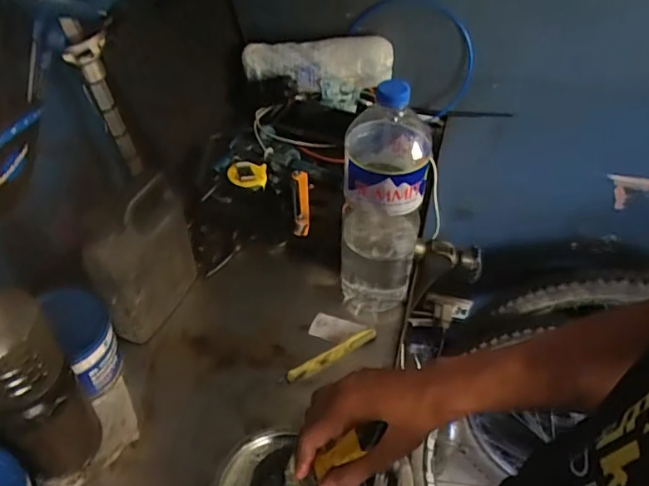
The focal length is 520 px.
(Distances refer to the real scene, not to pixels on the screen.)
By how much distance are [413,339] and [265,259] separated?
68.3 cm

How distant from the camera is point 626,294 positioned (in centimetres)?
96.3

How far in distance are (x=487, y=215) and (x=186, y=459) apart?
77.4 centimetres

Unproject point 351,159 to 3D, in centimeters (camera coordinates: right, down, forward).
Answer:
(2.7, -8.4, 51.6)

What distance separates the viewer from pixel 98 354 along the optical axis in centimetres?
55.7

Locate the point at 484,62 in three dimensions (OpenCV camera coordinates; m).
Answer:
(0.285, -0.321, 0.920)

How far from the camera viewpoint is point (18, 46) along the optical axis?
45.0cm

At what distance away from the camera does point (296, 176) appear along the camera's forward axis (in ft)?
2.466

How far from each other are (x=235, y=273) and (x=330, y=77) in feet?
1.228

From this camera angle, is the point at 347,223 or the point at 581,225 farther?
the point at 581,225

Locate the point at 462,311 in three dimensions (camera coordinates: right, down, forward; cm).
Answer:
(36.2, 18.0, 135.6)

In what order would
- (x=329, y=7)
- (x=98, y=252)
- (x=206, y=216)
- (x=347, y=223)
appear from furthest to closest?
(x=329, y=7) → (x=206, y=216) → (x=347, y=223) → (x=98, y=252)

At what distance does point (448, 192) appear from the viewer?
3.501 feet

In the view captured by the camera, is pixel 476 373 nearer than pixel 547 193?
Yes

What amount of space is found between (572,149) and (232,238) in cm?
61.0

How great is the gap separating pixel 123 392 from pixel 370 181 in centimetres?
38.4

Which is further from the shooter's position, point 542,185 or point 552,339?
point 542,185

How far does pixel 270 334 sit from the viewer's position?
664mm

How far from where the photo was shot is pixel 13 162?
1.596ft

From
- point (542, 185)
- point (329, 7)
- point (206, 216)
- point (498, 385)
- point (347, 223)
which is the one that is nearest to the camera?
point (498, 385)

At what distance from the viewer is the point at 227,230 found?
75.3 cm

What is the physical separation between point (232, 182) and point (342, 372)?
310 millimetres

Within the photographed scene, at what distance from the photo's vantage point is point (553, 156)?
0.941m
